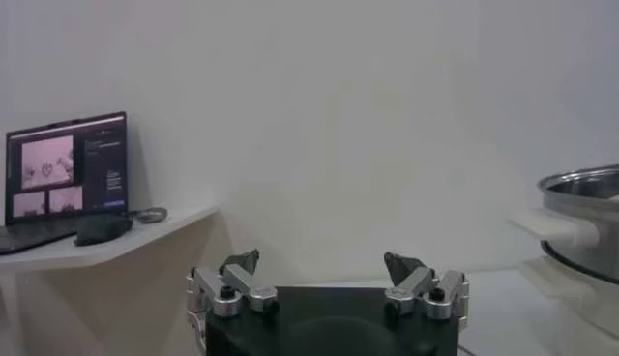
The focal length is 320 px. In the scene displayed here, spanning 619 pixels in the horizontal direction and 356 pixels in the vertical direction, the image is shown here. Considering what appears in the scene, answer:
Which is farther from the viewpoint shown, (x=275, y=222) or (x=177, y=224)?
(x=275, y=222)

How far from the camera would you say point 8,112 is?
0.861 metres

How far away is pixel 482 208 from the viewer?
2.149 ft

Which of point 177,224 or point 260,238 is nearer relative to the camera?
point 177,224

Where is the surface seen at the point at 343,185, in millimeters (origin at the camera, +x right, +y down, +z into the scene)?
(72, 13, 705)

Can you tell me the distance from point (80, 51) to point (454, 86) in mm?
902

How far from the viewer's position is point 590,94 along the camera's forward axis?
1.956 ft

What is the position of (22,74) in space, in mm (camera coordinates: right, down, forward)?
(-770, -278, 842)

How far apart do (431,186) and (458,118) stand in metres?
0.148

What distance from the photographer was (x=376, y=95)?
0.672 metres

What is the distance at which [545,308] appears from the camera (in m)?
0.506

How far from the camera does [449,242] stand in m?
0.676

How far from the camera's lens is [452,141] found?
2.141ft

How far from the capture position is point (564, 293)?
1.007ft

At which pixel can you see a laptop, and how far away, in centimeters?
[62, 173], 78.5 centimeters

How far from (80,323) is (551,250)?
1112mm

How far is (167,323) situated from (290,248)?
40.8 cm

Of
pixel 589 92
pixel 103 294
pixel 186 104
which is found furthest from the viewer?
pixel 103 294
